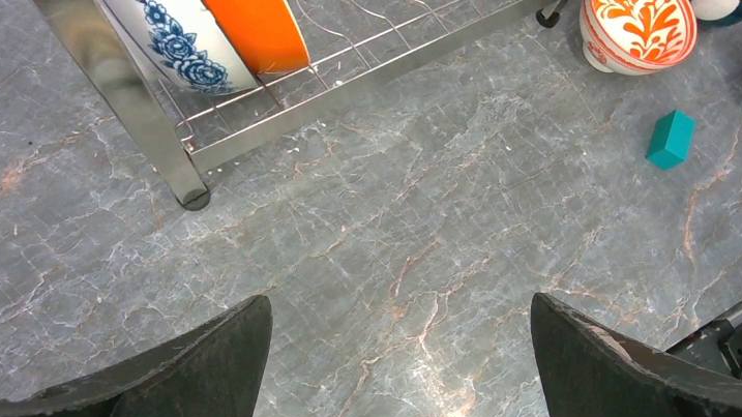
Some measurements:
- tool tip to the orange bowl at (284, 54) (cm): 19
- camera-to-dish rack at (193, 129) distance (cm): 34
- lateral gap from the jaws to the dish rack (cm; positive means right): -16
